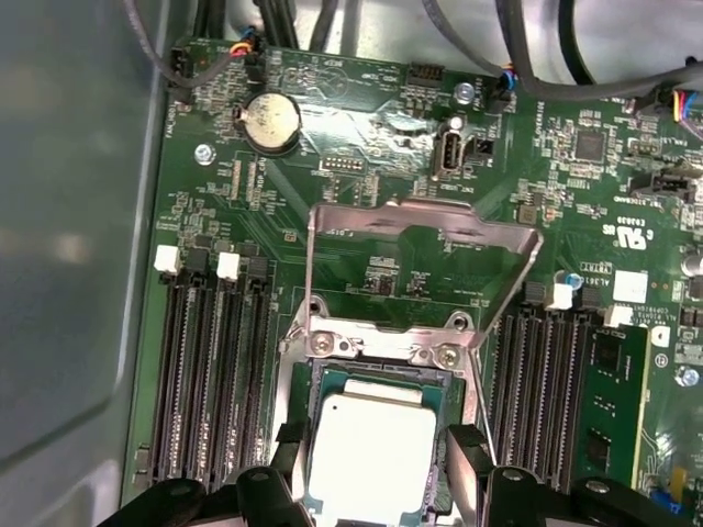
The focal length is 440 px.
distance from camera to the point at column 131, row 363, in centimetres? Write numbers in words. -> sixteen centimetres
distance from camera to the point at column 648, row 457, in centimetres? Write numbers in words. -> seventeen centimetres
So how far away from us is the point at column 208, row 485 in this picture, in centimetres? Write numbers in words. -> sixteen centimetres
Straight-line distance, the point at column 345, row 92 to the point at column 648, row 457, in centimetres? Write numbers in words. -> eighteen centimetres
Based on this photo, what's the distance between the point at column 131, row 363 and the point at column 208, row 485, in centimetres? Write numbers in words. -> five centimetres
